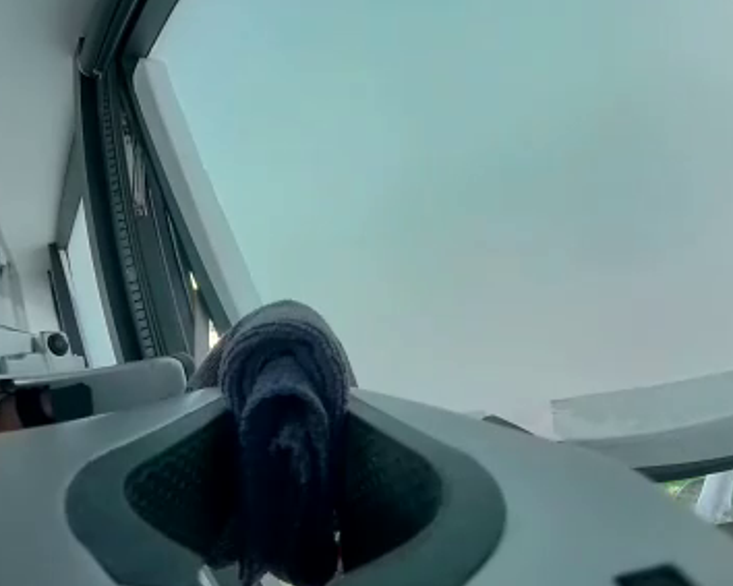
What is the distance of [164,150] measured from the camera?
0.420m

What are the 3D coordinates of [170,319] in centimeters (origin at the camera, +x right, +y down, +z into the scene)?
(-31.0, 5.3, 44.3)

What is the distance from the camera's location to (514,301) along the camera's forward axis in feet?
0.939

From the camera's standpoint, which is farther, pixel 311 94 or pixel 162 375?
pixel 311 94

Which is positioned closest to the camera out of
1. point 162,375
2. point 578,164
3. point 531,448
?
point 531,448

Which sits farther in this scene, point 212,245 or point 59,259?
point 59,259

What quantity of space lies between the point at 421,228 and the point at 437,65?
15.0cm

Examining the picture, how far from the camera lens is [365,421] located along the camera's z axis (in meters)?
0.088

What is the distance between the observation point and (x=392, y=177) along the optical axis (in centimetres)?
29.6

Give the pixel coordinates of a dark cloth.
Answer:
[284,382]

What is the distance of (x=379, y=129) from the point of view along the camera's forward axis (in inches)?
11.00

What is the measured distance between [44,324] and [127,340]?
281.7 centimetres

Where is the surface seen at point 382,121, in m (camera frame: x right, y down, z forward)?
(0.020, -0.163, 0.275)

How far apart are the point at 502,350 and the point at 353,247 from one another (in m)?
0.189

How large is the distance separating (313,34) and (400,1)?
10.3cm

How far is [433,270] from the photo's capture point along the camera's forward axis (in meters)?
0.316

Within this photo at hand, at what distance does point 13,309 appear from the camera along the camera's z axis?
5.991 feet

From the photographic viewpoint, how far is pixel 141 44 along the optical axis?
34.7 cm
